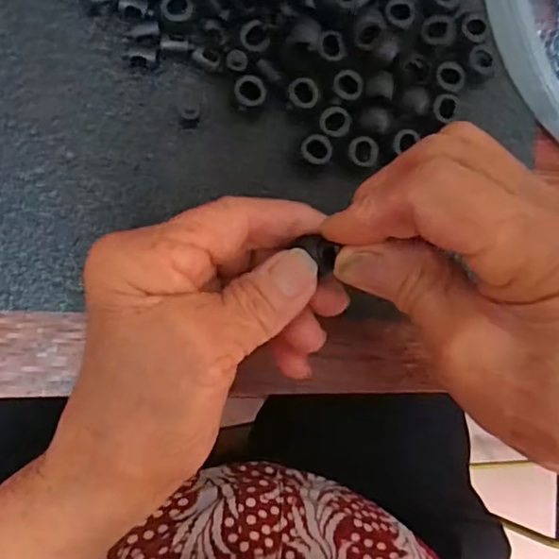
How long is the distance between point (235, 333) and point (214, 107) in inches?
4.78

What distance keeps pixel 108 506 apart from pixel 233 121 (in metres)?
0.168

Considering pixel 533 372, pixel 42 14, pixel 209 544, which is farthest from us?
pixel 209 544

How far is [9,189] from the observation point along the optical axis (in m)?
0.236

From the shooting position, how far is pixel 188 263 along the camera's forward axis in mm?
176

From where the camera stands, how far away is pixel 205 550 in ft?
0.946

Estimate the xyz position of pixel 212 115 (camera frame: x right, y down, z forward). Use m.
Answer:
(-0.030, -0.074, 0.254)

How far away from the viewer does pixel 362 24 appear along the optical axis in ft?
0.795

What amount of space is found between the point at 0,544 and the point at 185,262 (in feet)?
0.360

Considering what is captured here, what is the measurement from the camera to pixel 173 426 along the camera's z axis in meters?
0.170

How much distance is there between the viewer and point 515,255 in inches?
5.79

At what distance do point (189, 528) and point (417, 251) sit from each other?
0.197 m

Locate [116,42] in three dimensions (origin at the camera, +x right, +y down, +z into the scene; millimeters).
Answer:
(-72, -105, 248)

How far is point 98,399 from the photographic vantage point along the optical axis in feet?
0.547

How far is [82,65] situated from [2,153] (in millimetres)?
52

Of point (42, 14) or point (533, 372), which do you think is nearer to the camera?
point (533, 372)

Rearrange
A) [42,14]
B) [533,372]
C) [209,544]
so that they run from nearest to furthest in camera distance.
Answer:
1. [533,372]
2. [42,14]
3. [209,544]

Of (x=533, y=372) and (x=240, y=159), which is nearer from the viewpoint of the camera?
(x=533, y=372)

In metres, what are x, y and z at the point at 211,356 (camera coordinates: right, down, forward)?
(-0.021, 0.023, 0.168)

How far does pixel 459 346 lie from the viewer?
0.160 meters

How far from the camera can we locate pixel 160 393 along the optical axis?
167 millimetres

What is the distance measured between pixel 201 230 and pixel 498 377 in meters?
0.099

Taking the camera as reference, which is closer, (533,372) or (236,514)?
(533,372)
